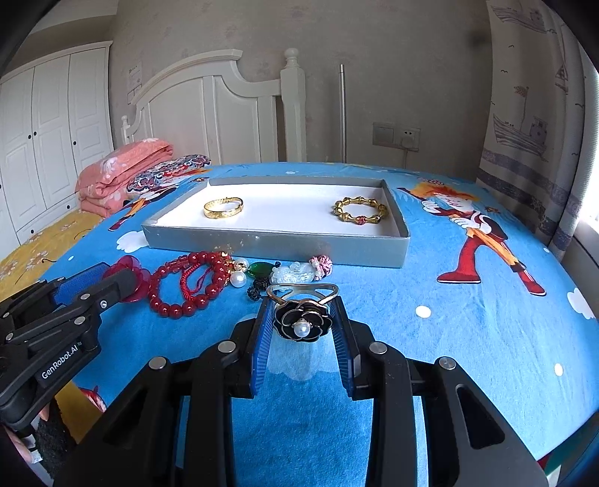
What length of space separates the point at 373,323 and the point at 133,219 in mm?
412

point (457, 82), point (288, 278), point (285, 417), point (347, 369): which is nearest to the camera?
point (347, 369)

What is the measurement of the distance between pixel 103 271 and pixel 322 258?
0.618ft

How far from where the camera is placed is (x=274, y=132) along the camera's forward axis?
85.3cm

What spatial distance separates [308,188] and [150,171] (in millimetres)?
772

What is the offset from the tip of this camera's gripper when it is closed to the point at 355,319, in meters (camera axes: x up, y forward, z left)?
(-0.014, 0.025, -0.037)

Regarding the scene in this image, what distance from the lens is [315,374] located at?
12.1cm

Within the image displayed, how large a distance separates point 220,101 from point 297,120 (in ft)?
1.362

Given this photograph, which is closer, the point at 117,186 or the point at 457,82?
the point at 457,82

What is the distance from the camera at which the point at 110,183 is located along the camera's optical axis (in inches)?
31.16

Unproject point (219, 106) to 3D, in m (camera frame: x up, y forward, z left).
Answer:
(0.651, 0.875, 0.376)

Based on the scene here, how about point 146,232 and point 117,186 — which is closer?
point 146,232

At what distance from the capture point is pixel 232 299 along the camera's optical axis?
0.577 ft

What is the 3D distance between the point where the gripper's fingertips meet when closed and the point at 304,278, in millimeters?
52

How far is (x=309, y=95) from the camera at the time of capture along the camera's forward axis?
29.79 inches

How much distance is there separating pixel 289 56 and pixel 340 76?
0.230 metres

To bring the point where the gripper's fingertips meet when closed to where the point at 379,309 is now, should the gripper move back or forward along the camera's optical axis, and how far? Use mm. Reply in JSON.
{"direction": "forward", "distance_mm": 31}

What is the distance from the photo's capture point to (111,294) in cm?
10.6

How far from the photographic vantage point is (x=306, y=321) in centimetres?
10.0

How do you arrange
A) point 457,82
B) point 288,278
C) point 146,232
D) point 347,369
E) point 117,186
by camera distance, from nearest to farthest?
point 347,369
point 288,278
point 146,232
point 457,82
point 117,186

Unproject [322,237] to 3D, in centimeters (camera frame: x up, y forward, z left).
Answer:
(0.8, 19.1, -1.7)

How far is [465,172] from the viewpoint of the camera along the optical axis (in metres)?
0.659

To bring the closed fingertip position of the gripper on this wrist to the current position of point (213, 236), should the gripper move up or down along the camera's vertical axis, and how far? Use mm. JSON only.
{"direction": "up", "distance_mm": 47}

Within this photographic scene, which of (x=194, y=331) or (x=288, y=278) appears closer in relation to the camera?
(x=194, y=331)

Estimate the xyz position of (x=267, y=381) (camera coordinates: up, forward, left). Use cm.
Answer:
(-7.7, 11.8, 1.9)

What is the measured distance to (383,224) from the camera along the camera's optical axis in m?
0.259

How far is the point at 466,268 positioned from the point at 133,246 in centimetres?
39.9
